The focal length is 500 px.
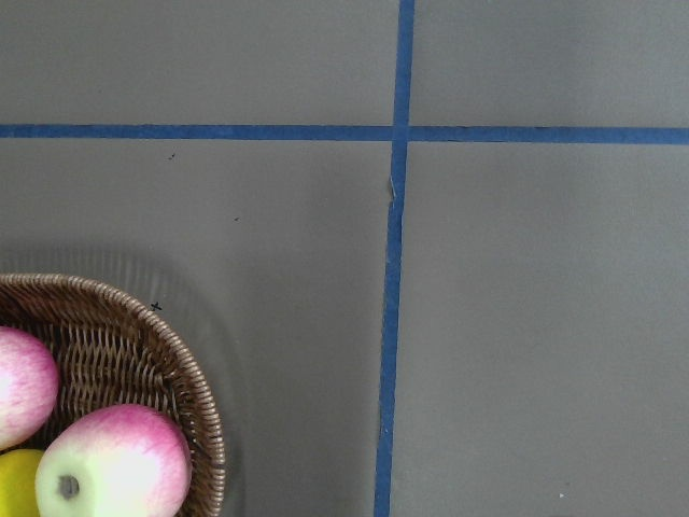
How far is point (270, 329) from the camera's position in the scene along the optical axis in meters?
0.34

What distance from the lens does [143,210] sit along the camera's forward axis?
355 mm

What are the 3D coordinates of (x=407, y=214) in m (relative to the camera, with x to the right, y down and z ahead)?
(0.041, -0.028, 0.328)

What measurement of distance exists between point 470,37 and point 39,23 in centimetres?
31.5

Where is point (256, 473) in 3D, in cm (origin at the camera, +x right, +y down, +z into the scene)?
(-6.1, 14.8, 34.0)

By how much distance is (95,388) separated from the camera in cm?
34.6

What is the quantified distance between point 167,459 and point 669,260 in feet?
1.07

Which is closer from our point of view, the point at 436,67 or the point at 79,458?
the point at 79,458

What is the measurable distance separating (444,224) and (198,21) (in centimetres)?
22.3

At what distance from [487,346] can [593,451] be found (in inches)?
3.61

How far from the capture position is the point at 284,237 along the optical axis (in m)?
0.34

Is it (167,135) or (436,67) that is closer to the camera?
(436,67)

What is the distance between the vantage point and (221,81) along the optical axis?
0.35 metres

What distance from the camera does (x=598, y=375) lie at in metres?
0.31

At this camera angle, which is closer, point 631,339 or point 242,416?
point 631,339

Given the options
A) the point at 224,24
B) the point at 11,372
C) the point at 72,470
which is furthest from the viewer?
the point at 224,24

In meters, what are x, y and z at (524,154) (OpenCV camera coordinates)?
(0.114, -0.065, 0.318)

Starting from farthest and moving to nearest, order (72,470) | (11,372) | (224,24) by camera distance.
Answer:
(224,24) > (11,372) > (72,470)

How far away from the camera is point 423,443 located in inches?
12.83

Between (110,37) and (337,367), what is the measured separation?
28.7cm

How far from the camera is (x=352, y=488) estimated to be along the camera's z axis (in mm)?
331

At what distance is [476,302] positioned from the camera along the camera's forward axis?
32.2 cm

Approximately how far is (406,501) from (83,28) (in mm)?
403
